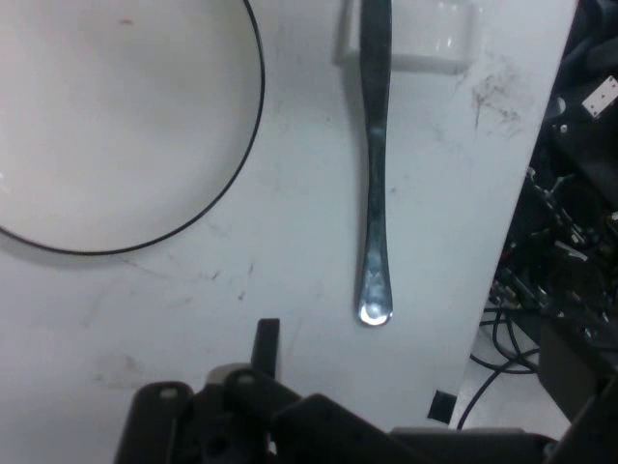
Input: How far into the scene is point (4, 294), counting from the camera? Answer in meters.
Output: That's 0.331 m.
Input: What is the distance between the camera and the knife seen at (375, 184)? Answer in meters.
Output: Around 0.332 m.
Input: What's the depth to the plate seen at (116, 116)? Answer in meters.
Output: 0.323 m from the camera.
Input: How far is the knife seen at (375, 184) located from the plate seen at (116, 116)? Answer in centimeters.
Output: I'd say 14.8 cm.
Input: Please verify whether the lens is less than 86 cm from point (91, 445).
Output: Yes.
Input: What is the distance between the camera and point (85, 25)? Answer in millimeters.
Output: Roughly 317 mm.
